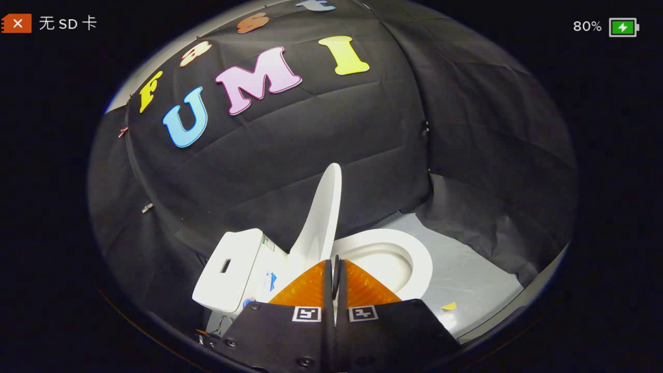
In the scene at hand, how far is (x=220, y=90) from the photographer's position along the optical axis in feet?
1.65

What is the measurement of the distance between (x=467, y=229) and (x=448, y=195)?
0.901 ft

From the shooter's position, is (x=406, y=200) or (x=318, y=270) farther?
(x=406, y=200)

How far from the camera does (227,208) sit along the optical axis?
0.79 metres

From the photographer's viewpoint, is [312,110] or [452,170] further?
[452,170]

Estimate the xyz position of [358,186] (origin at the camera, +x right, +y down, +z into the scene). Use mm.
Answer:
(111, -42, 844)

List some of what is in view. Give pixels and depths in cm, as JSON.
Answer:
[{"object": "seat", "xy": [414, 261], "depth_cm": 38.7}, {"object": "tank", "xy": [233, 269], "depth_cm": 35.0}]

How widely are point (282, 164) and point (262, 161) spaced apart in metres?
0.10

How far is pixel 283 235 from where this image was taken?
926 millimetres

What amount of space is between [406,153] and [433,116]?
0.28m

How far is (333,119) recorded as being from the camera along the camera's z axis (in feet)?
2.18

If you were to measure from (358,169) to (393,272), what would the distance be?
1.784 ft

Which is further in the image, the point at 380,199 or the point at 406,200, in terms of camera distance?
the point at 406,200

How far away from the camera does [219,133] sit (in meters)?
0.61

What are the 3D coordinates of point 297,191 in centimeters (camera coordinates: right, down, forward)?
(-18.5, -0.9, 80.3)

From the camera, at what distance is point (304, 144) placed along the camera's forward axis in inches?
27.51

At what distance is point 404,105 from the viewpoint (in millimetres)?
677

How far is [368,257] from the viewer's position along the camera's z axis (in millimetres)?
517
